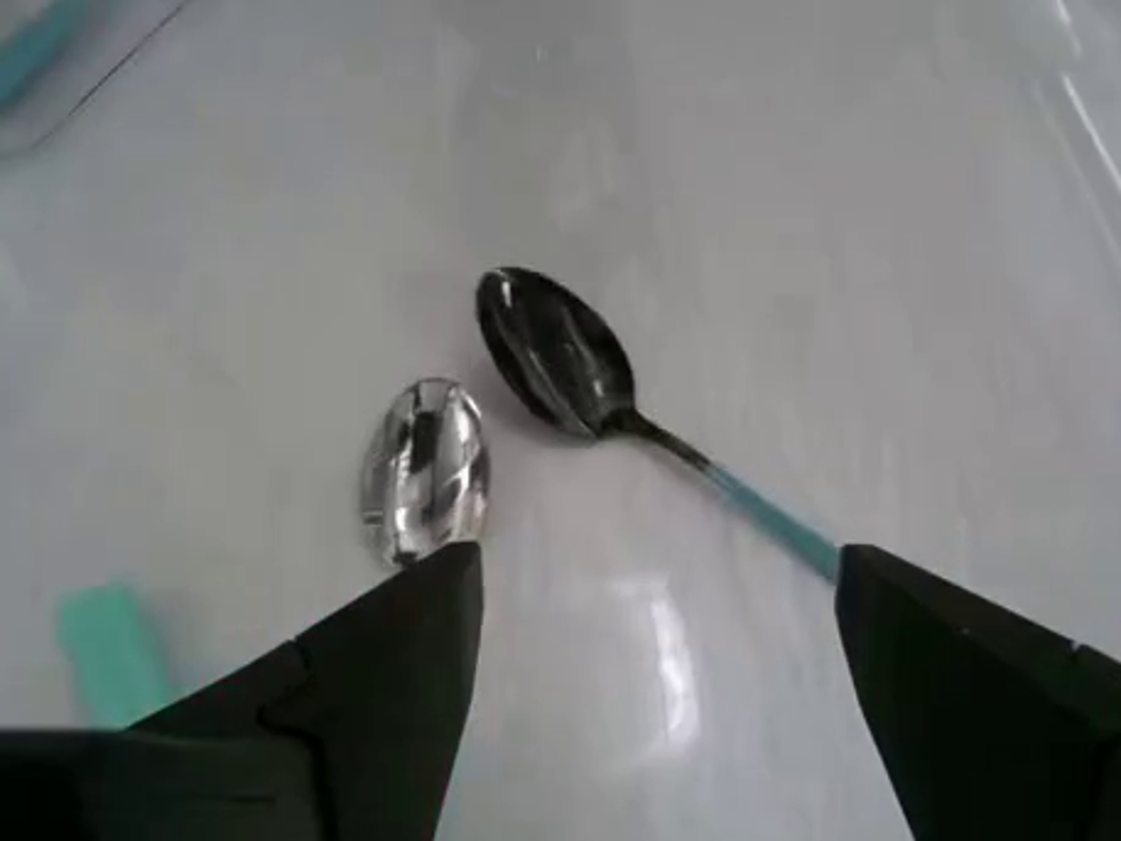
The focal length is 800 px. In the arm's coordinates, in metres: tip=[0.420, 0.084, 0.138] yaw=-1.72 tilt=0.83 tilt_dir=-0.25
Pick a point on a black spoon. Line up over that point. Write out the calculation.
Black spoon: at (567, 356)
Where the gripper would land: (569, 717)
Error right in the picture ≈ -0.005 m
Error up in the picture ≈ 0.101 m
Picture right, in the arm's axes = (cos(yaw), sin(yaw)) = (cos(-1.72), sin(-1.72)) = (-0.149, -0.989)
Picture up, in the arm's axes = (-sin(yaw), cos(yaw)) = (0.989, -0.149)
Move = error right × picture right + error up × picture up = -0.005 × (-0.149, -0.989) + 0.101 × (0.989, -0.149) = (0.101, -0.010) m
Target = tip + move = (0.420, 0.084) + (0.101, -0.010) = (0.521, 0.074) m
Distance to move = √(0.101² + (-0.010)²) = 0.101 m
Lined up before moving (within 0.02 m)? 0.101 ≥ 0.02, so no
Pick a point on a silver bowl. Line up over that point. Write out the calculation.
Silver bowl: at (428, 464)
Where the gripper would land: (569, 717)
Error right in the picture ≈ -0.044 m
Error up in the picture ≈ 0.065 m
Picture right, in the arm's axes = (cos(yaw), sin(yaw)) = (cos(-1.72), sin(-1.72)) = (-0.149, -0.989)
Picture up, in the arm's axes = (-sin(yaw), cos(yaw)) = (0.989, -0.149)
Move = error right × picture right + error up × picture up = -0.044 × (-0.149, -0.989) + 0.065 × (0.989, -0.149) = (0.071, 0.034) m
Target = tip + move = (0.420, 0.084) + (0.071, 0.034) = (0.491, 0.118) m
Distance to move = √(0.071² + 0.034²) = 0.079 m
Lined up before moving (within 0.02 m)? 0.079 ≥ 0.02, so no
